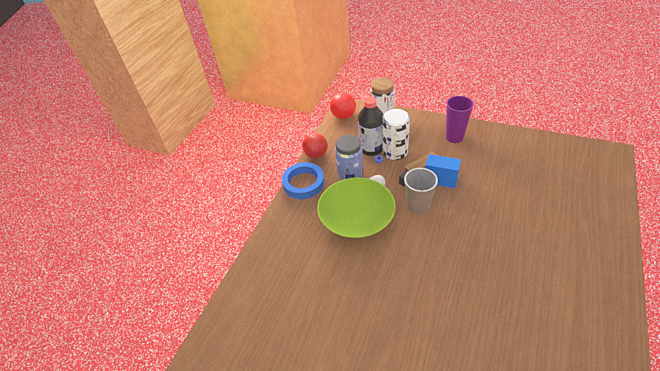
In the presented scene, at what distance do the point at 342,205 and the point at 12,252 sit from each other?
187.5 centimetres

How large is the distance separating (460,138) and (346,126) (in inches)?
12.47

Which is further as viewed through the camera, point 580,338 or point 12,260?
point 12,260

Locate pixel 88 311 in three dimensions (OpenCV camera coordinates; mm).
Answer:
(-1013, 526, 1816)

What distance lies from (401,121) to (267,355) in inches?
23.75

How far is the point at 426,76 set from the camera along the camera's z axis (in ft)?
9.02

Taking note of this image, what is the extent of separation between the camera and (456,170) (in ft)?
3.31

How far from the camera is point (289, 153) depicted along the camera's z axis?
2370mm

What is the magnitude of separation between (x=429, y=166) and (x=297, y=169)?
1.084 feet

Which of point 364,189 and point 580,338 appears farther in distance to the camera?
point 364,189

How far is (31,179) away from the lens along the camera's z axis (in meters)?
2.42

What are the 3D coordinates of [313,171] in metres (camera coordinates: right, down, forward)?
(-0.043, -0.035, 1.116)

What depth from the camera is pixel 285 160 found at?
2333mm

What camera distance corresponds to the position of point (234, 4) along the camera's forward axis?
2238 mm

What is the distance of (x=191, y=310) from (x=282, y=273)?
1.02 metres

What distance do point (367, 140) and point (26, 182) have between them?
2194 millimetres

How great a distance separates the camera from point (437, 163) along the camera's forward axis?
1.03 metres

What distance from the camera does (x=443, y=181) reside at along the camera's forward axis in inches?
41.22

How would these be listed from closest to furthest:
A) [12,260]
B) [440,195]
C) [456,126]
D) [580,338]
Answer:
1. [580,338]
2. [440,195]
3. [456,126]
4. [12,260]

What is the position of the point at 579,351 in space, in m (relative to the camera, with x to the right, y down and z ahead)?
(0.441, 0.294, 0.768)

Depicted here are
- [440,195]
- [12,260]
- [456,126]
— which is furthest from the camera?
[12,260]

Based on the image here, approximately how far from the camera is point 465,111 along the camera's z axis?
3.508 ft
